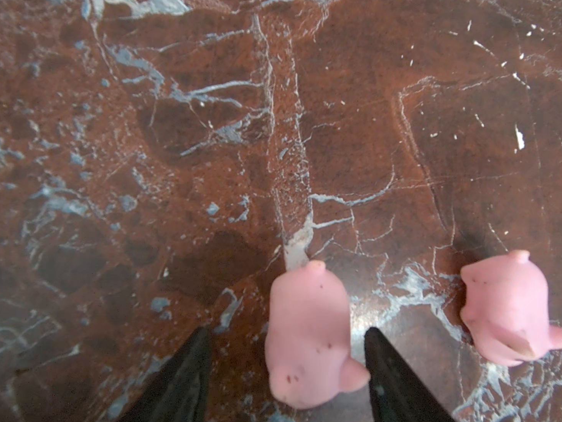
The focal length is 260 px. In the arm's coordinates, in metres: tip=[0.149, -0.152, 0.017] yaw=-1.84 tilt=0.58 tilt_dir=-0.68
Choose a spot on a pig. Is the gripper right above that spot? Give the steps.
Pig: at (505, 317)
Where the gripper would land: (288, 345)
Gap right in the picture ≈ 0.090 m
Gap up in the picture ≈ 0.004 m
Picture right, in the arm's axes = (cos(yaw), sin(yaw)) = (cos(-1.84), sin(-1.84)) = (-0.266, -0.964)
Picture up, in the arm's axes = (-sin(yaw), cos(yaw)) = (0.964, -0.266)
Move = gap right × picture right + gap up × picture up = 0.090 × (-0.266, -0.964) + 0.004 × (0.964, -0.266) = (-0.020, -0.088) m
Goal = tip + move = (0.149, -0.152) + (-0.020, -0.088) = (0.129, -0.240) m
Length of the move = √((-0.020)² + (-0.088)²) = 0.090 m
Lined up (within 0.02 m)? 0.090 ≥ 0.02, so no
